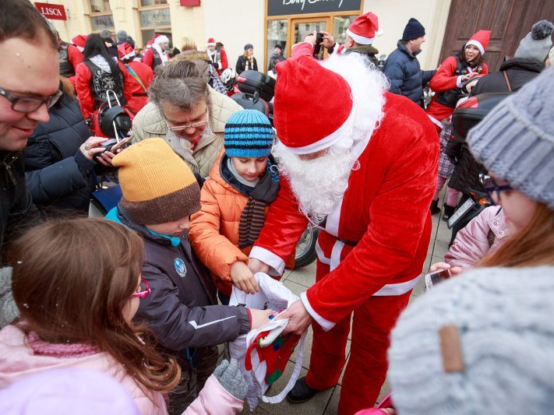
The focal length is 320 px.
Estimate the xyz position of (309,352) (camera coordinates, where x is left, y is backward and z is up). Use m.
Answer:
(-0.26, -2.58, -1.15)

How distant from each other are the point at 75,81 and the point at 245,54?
22.7 ft

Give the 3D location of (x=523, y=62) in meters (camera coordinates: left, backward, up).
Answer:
(-2.36, -3.18, 1.39)

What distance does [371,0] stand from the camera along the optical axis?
8.59 metres

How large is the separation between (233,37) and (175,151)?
10997mm

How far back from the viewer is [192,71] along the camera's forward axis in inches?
86.8

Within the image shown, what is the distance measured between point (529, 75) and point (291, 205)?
2982 mm

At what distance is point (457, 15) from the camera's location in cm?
747

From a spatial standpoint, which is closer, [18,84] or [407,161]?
[18,84]

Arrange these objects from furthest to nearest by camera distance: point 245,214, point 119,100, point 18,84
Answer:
point 119,100 → point 245,214 → point 18,84

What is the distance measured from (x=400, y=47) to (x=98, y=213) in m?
4.68

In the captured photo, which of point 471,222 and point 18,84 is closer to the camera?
point 18,84

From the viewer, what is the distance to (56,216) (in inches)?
72.9

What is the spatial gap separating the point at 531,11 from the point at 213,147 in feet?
26.5

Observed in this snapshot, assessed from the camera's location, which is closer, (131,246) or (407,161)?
(131,246)

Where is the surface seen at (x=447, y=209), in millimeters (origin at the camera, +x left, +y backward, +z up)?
(-2286, -4417, -31)

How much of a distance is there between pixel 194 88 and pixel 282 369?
1.79 meters

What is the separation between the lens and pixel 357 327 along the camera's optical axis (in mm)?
1772

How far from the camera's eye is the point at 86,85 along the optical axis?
14.0 feet

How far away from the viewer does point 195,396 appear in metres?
1.78

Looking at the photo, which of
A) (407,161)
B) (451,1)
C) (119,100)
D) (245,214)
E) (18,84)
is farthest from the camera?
(451,1)

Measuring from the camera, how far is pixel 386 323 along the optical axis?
5.48 ft

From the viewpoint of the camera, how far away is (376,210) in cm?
134
